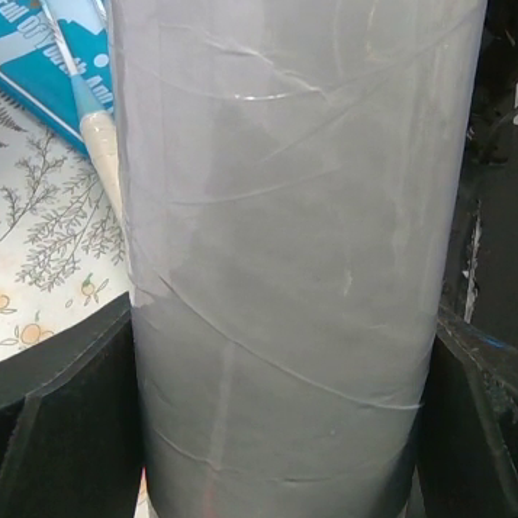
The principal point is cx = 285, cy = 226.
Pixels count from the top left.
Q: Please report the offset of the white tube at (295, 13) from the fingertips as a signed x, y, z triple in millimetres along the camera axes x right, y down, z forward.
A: [3, -45, -78]
